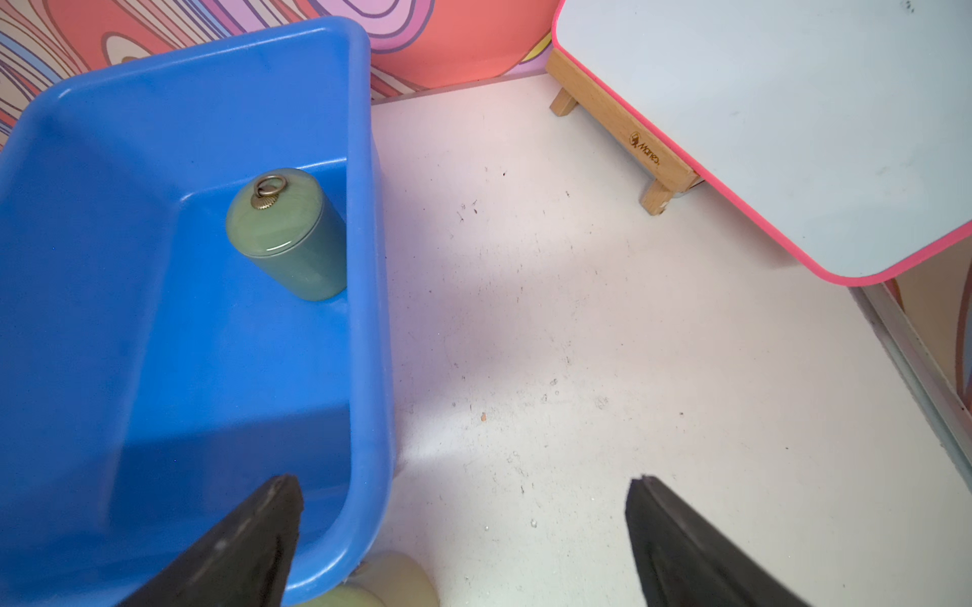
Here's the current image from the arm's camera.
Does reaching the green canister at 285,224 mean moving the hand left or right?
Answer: Left.
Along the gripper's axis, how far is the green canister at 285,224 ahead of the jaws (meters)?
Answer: 0.20m.
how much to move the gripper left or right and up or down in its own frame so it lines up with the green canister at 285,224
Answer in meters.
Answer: 0.15m to the left; 0.02m up.
